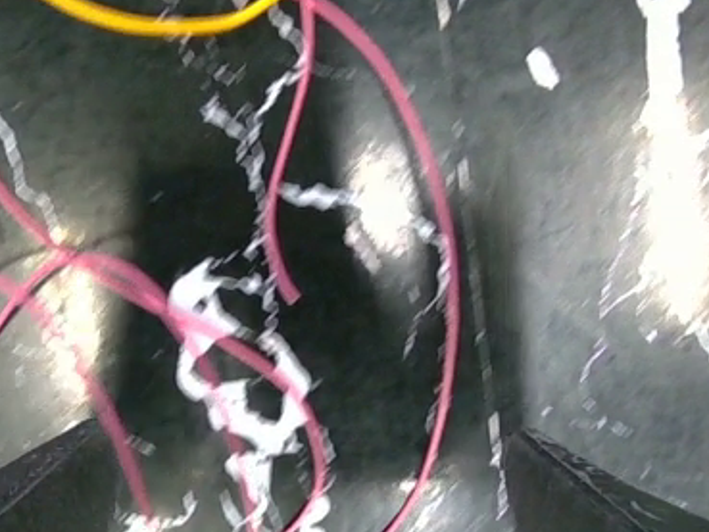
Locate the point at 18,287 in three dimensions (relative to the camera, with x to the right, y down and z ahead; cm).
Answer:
(-6.8, 0.4, 14.9)

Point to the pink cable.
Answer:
(440,411)

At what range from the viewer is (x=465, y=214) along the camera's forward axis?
155mm

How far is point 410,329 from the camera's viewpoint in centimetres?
15.7

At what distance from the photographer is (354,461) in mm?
161

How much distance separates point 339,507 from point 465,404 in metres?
0.036

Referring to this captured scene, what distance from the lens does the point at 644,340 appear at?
163 mm

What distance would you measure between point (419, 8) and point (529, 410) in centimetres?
8.5

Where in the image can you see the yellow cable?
[152,24]

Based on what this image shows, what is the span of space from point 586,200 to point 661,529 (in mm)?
75

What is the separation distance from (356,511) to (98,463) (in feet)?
0.198

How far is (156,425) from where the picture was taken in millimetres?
155

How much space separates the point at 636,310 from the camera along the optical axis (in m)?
0.161

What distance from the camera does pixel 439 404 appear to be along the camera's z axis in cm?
16.0

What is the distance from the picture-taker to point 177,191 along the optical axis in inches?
5.86

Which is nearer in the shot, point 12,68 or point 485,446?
point 12,68

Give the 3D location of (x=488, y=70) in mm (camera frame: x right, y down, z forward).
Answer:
(26, -38, 151)
